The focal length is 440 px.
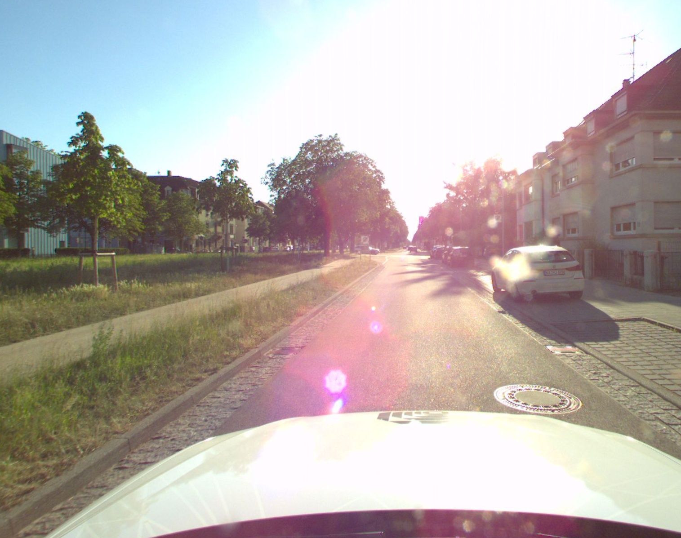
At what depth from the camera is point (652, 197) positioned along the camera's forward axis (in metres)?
16.9

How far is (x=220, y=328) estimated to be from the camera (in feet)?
25.3

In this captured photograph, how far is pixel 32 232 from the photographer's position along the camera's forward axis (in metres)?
60.6

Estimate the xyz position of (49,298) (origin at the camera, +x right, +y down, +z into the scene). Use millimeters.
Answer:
(-5931, 575, 10226)

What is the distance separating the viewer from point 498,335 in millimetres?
6843

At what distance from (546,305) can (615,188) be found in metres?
13.7

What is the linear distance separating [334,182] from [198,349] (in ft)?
108

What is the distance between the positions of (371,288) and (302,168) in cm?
2857

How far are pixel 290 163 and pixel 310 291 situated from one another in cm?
2980

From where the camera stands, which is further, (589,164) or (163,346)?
(589,164)

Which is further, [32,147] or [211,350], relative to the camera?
[32,147]

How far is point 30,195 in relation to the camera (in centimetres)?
4092

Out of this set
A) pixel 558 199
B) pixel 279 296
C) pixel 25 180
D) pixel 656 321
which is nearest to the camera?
pixel 656 321

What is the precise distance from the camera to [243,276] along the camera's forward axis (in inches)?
706

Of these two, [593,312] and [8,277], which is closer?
[593,312]

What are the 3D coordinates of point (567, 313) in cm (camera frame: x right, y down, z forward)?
(484, 95, 872)

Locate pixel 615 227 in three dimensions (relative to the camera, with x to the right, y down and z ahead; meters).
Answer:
(13.78, -2.02, 19.87)

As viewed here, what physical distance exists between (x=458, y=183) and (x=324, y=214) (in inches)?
1177

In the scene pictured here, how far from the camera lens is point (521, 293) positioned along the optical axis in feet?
35.7

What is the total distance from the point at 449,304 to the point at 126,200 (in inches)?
355

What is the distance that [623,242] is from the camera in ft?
61.8

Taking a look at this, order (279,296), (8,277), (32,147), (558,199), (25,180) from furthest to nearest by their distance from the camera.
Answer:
1. (32,147)
2. (25,180)
3. (558,199)
4. (8,277)
5. (279,296)

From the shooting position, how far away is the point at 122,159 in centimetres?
1185
